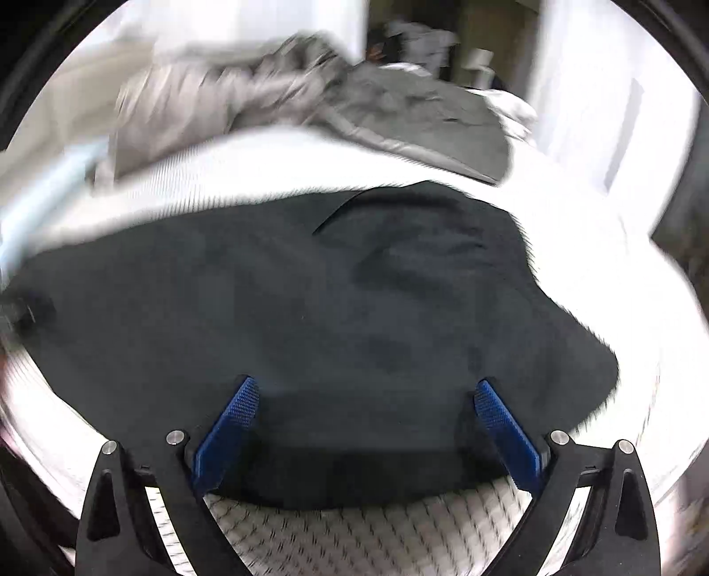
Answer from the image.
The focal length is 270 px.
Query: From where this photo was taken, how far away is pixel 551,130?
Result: The camera is 129.7 cm from pixel 551,130.
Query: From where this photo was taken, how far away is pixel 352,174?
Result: The camera is 42.0 cm from pixel 352,174.
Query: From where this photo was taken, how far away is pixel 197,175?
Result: The camera is 45.0 cm from pixel 197,175.
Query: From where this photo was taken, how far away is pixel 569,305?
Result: The camera is 22.1 cm from pixel 569,305.
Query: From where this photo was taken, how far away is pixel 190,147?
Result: The camera is 54.1 cm from pixel 190,147.
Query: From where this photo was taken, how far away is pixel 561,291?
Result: The camera is 24.0 cm from pixel 561,291.
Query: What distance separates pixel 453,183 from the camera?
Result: Approximately 41.7 cm.
